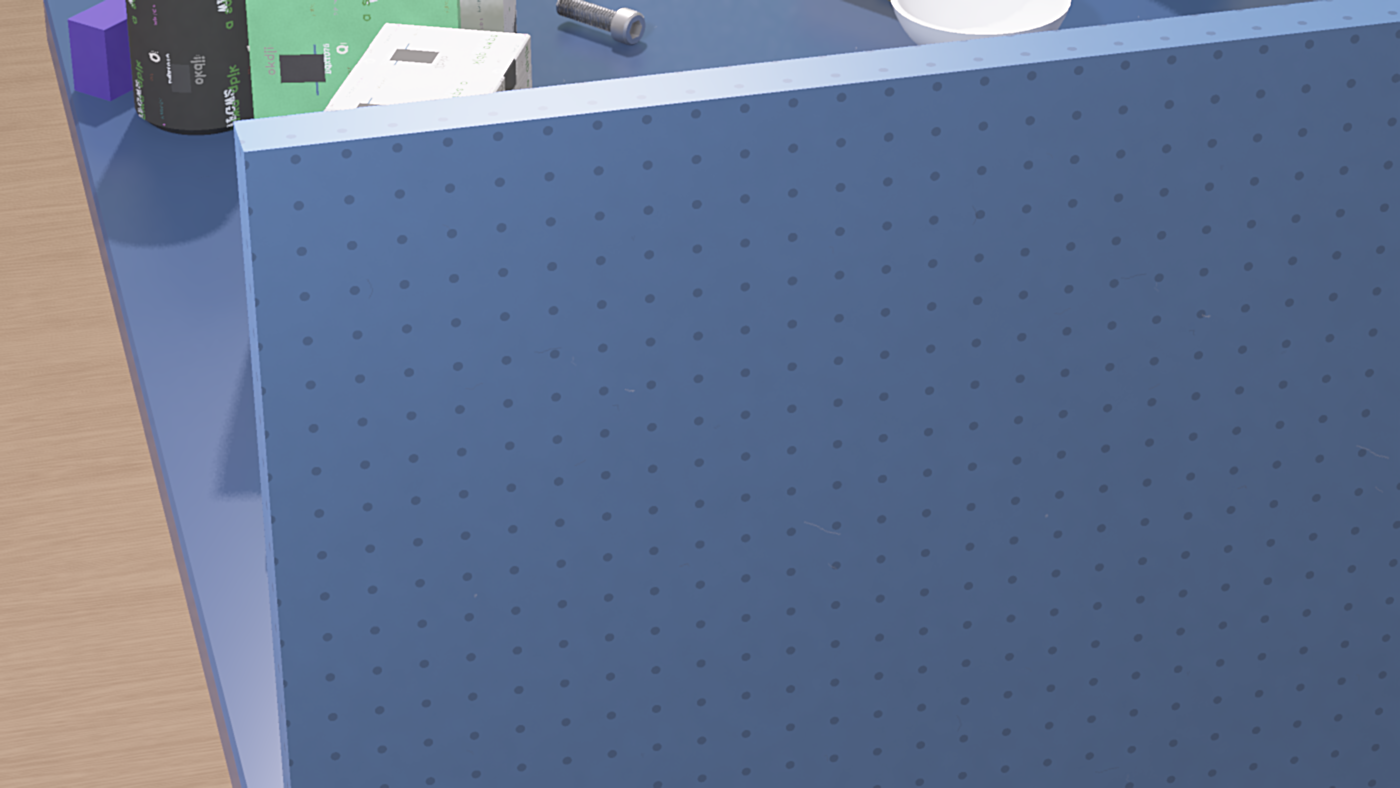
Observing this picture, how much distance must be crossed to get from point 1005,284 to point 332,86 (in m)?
0.693

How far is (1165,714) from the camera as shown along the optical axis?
3.908 ft

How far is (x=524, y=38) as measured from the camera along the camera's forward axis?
163.9 centimetres

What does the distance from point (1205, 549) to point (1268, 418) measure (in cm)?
4.8

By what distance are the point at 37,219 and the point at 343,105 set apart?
2.268m

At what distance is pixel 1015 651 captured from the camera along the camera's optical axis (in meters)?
1.165

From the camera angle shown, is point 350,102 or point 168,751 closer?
point 350,102

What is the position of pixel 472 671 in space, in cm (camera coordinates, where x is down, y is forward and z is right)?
(8.3, 111.8, -6.8)

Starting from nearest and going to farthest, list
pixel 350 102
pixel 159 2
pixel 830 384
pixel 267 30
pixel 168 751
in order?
1. pixel 830 384
2. pixel 350 102
3. pixel 267 30
4. pixel 159 2
5. pixel 168 751

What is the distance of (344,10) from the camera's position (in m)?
1.715

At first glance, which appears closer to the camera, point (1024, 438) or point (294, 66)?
point (1024, 438)

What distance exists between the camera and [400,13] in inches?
67.59

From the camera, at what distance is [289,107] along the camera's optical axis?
1.738 meters

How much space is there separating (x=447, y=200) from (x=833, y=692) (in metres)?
0.215

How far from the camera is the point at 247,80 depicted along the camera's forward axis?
1.932 metres

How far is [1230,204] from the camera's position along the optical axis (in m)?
1.106

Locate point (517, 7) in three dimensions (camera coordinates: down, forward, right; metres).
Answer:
(-0.215, 2.082, -0.101)
